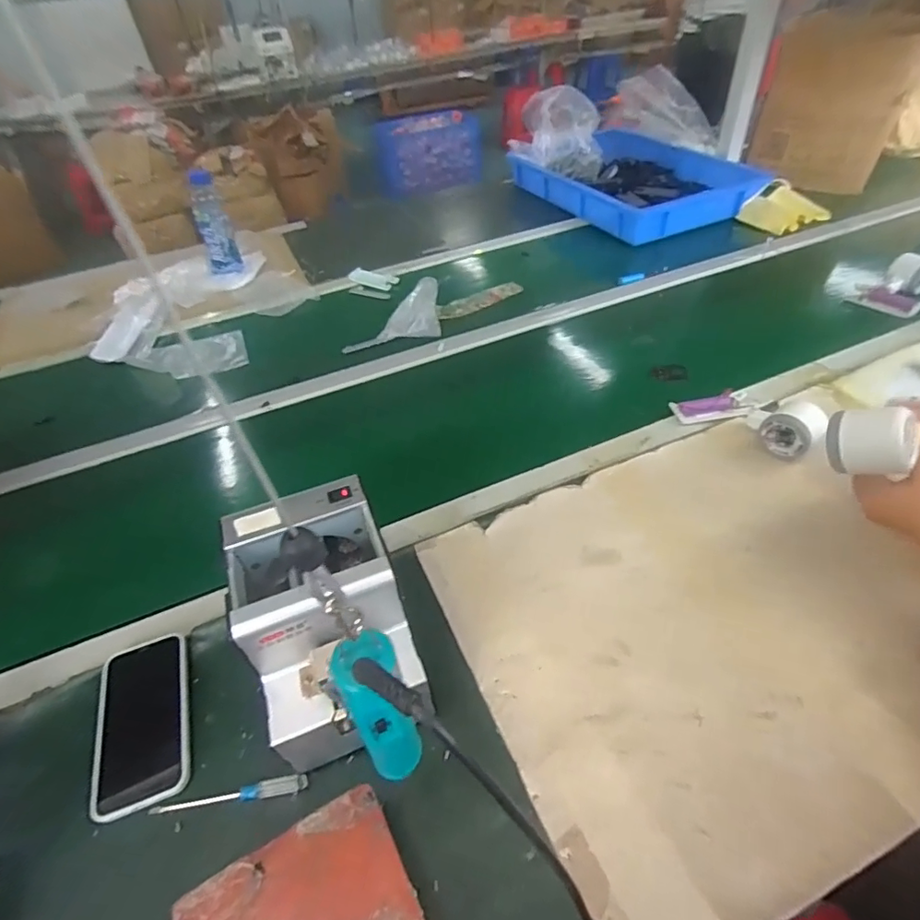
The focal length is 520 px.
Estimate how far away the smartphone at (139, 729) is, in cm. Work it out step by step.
Edges: (142, 644), (142, 810)
Physical size across the line of sight: about 14.9 cm
Apparent size = 810 - 644 = 166 px
Depth = focal length * physical size / apparent size = 520 * 14.9 / 166 = 46.7 cm
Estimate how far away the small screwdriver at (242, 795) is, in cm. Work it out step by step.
Edges: (151, 808), (308, 782)
Physical size across the line of sight: about 12.9 cm
Apparent size = sqrt((308 - 151)^2 + (808 - 782)^2) = 159 px
Depth = focal length * physical size / apparent size = 520 * 12.9 / 159 = 42.2 cm
